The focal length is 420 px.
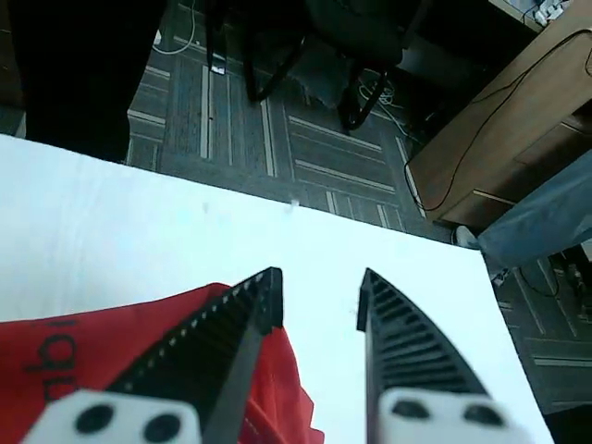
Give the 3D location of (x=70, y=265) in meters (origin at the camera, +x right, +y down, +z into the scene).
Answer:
(-0.136, 0.025, 0.245)

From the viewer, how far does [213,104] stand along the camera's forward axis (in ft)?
5.091

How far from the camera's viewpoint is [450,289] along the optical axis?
397 mm

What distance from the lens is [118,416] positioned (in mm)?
72

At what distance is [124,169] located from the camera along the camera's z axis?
0.297m

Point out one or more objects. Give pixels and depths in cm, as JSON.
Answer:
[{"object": "striped floor", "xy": [277, 139], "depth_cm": 161.9}, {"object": "wooden desk", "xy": [500, 119], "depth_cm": 163.4}]

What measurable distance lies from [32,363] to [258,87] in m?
1.716

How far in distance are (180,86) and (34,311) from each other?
144.9 centimetres

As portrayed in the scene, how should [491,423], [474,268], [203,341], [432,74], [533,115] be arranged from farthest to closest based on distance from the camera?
[432,74] > [533,115] > [474,268] > [203,341] > [491,423]

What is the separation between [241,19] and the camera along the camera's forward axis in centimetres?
193.9

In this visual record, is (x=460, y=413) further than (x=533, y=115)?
No

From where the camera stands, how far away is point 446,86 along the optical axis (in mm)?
2353

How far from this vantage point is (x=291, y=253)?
329 millimetres

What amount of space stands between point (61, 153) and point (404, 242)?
295 millimetres

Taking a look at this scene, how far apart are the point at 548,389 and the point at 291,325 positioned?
1786 mm

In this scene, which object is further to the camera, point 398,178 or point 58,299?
point 398,178

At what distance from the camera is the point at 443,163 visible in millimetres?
1833

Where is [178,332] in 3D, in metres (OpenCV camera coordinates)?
(-0.031, 0.027, 0.103)
